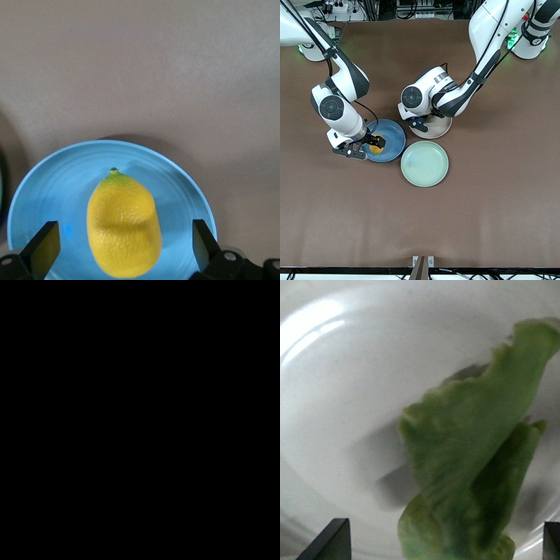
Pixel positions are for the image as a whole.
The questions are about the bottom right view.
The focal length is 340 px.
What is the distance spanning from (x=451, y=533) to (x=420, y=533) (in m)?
0.017

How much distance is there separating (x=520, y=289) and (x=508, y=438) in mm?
50

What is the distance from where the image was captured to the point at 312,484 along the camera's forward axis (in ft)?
0.556

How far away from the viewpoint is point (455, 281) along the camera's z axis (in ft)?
0.355

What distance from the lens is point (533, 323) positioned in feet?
0.355

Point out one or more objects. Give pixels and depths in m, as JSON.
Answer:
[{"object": "lettuce", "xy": [471, 472], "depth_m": 0.114}, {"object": "beige plate", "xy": [293, 372], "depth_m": 0.138}]

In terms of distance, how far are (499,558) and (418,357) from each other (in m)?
0.086

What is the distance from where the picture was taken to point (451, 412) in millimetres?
113

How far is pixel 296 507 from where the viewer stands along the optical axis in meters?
0.177

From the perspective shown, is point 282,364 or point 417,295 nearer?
point 417,295

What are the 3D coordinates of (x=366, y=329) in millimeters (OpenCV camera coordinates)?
(-19, -33, 125)

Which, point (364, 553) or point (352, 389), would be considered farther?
point (364, 553)

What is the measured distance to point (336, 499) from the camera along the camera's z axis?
0.174 metres

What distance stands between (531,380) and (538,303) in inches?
0.99

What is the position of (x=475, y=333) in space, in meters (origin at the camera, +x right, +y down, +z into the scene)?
(0.020, -0.031, 0.119)

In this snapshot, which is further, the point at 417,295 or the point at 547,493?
the point at 547,493

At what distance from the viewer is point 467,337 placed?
12.0 centimetres

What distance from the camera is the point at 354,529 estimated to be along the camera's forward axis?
18.2 cm
